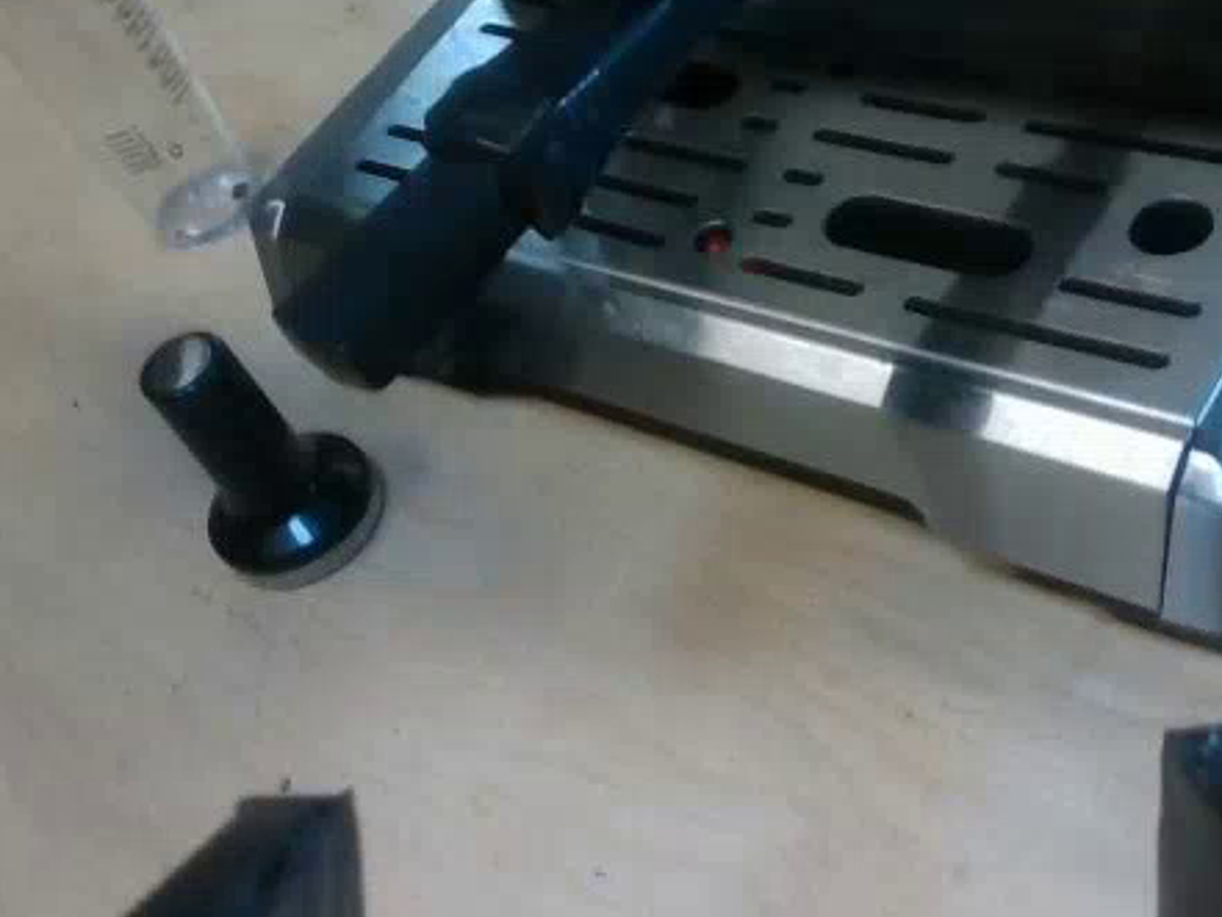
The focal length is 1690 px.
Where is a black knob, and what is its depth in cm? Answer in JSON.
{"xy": [300, 500], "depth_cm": 47.9}
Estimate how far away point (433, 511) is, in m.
0.487
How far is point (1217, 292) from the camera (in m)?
0.378
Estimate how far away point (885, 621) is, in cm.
42.0
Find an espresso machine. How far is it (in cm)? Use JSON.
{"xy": [1026, 175], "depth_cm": 42.1}
